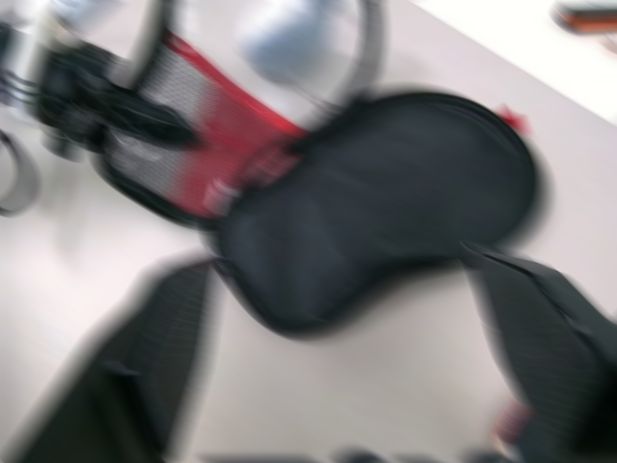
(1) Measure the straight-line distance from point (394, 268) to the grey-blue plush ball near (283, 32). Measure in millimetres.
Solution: 233 mm.
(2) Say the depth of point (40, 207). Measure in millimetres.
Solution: 289 mm.
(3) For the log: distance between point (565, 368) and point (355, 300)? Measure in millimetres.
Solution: 172 mm.
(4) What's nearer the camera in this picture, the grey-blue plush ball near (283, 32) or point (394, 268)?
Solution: Point (394, 268).
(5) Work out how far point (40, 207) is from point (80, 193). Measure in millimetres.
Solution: 31 mm.
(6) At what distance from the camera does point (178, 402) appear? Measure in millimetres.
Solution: 74 mm.
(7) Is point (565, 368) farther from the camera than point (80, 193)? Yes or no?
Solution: No.
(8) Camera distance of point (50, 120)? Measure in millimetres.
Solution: 239 mm.
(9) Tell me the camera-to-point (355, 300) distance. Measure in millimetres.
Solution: 237 mm.
